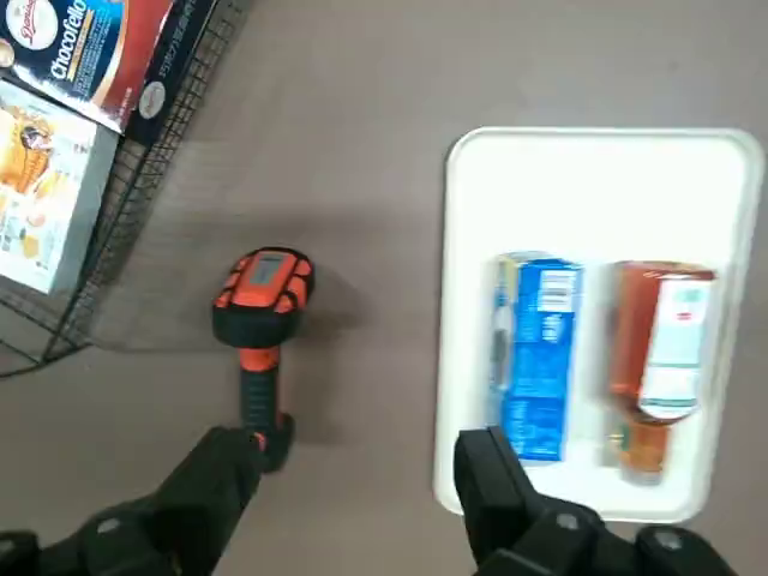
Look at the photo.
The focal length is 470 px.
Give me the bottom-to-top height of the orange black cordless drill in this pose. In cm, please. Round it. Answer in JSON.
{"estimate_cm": 9}

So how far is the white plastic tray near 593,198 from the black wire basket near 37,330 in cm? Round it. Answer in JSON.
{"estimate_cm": 55}

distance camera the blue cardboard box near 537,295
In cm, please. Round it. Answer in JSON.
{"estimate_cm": 38}

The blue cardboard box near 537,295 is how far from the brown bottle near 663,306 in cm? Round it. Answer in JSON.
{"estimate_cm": 10}

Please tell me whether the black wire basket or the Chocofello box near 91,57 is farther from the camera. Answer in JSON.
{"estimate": "black wire basket"}

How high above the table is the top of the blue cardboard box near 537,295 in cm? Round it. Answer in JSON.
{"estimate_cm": 6}

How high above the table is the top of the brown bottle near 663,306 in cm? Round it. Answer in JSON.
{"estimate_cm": 6}

